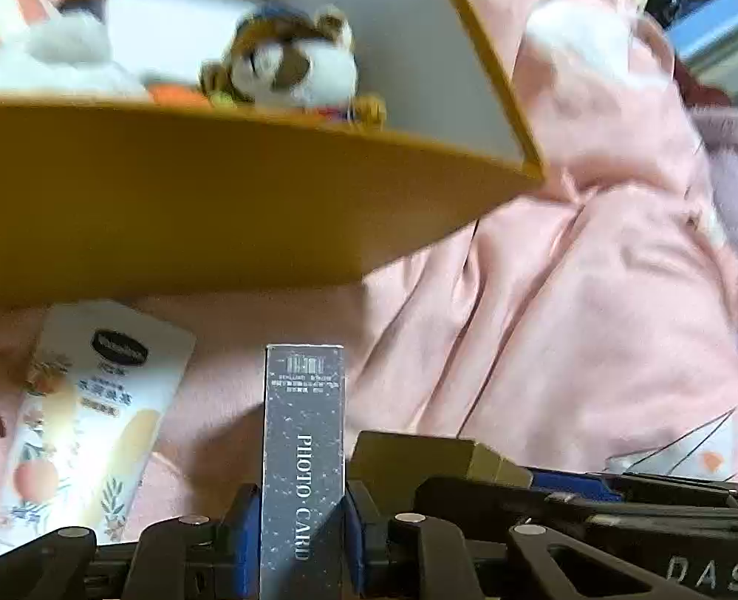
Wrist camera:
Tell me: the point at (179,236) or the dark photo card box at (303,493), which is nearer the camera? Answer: The dark photo card box at (303,493).
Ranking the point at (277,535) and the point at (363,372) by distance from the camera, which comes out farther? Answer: The point at (363,372).
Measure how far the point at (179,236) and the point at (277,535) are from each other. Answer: 9.0 cm.
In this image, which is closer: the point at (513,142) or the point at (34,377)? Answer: The point at (34,377).
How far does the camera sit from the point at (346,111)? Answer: 22.3 cm.
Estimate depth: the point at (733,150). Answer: 50.0 cm.
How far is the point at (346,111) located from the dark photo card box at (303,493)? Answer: 15.8 cm.
